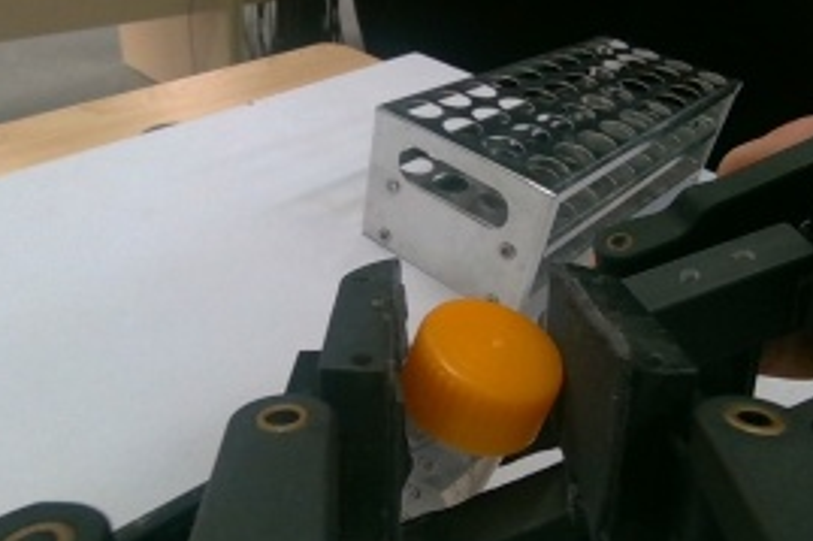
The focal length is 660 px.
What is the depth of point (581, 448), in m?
0.09
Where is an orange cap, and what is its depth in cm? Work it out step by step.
Position in the image: (482, 379)
Edge pixels: (414, 344), (544, 409)
Apparent size = sqrt((544 - 414)**2 + (409 - 344)**2) = 145 px
Real size ~ 2.1 cm
Depth = focal length * real size / apparent size = 660 * 2.1 / 145 = 9.6 cm
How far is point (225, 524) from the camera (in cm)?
5.7
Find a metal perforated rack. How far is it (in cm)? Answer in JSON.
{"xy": [527, 152], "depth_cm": 29.8}
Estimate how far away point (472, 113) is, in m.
0.33
